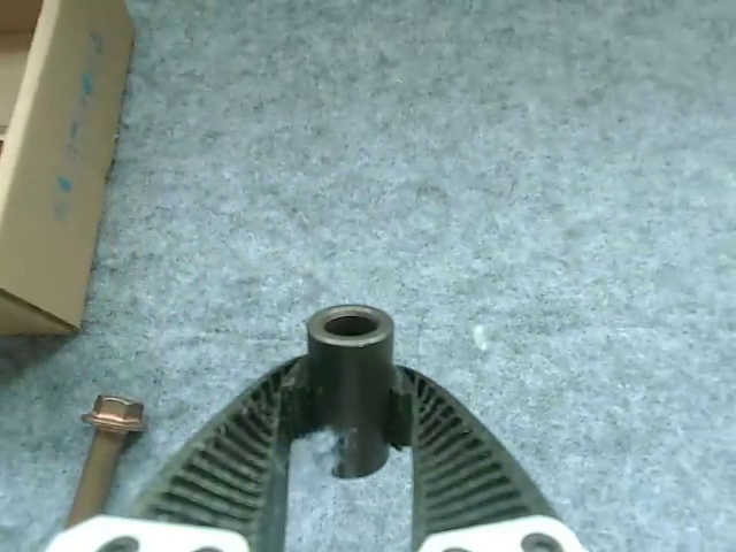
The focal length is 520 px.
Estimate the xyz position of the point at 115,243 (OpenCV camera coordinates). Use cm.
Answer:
(-10.6, -1.3, 20.8)

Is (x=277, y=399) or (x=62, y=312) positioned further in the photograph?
(x=62, y=312)

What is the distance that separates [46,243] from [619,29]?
0.829 ft

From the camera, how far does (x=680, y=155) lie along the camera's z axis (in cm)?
21.6

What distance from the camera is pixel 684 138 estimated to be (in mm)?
219

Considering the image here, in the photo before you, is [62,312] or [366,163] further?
[366,163]

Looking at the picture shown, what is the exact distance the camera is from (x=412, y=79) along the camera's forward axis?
0.232 metres

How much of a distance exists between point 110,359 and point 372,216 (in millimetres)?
111

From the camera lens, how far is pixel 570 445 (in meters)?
0.177

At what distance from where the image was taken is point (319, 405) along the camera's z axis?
0.112 m

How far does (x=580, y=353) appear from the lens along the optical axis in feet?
0.616

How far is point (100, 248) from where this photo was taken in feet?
0.678

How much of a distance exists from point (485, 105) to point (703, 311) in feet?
0.391

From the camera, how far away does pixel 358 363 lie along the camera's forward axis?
0.348ft

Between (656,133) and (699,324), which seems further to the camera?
(656,133)

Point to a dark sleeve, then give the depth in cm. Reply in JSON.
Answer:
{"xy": [349, 345], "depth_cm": 10.5}

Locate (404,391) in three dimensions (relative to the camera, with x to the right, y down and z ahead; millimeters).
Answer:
(5, 25, 113)

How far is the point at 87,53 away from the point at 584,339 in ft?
0.715
